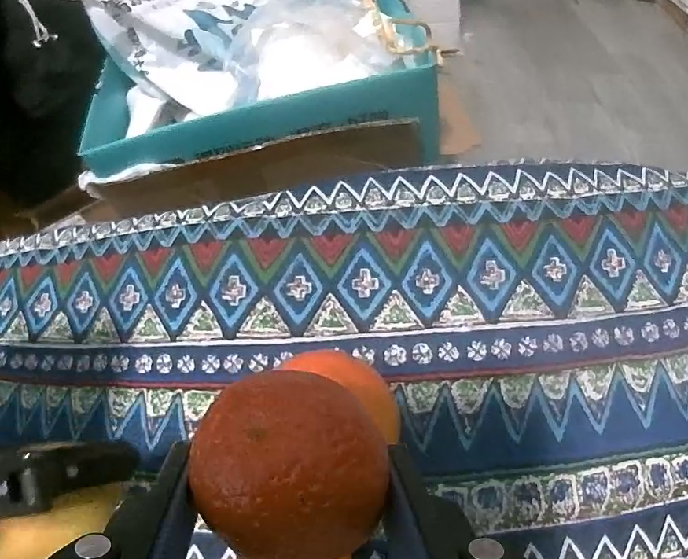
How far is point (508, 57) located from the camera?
1.02 meters

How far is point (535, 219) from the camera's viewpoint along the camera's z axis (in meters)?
0.27

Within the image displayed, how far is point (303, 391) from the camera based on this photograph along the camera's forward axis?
0.317 feet

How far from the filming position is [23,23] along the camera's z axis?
461 millimetres

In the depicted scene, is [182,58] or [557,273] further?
[182,58]

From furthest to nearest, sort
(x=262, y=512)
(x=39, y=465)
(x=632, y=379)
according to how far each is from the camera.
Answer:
(x=632, y=379) > (x=39, y=465) > (x=262, y=512)

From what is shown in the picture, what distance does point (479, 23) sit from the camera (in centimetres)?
112.9

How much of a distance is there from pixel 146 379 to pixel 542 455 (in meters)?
0.22

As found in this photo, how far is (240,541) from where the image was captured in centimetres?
8.4

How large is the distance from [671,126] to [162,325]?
1079mm

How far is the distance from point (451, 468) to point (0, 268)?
33.9 cm

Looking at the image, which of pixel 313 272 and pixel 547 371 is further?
pixel 313 272

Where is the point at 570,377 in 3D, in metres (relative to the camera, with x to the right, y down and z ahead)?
(0.117, 0.047, 0.227)

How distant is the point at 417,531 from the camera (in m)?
0.08

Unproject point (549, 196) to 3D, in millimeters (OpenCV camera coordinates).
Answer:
(122, -51, 267)

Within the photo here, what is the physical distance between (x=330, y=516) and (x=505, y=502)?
153 millimetres

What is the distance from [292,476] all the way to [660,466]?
205mm

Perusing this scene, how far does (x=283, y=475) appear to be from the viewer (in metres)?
0.08

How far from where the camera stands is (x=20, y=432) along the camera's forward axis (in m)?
0.24

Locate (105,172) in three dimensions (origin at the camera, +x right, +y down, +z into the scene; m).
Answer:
(-0.233, -0.112, 0.435)

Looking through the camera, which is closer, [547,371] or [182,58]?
[547,371]

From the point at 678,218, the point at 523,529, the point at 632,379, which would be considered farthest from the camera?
the point at 678,218

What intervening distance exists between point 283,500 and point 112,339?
0.761 feet
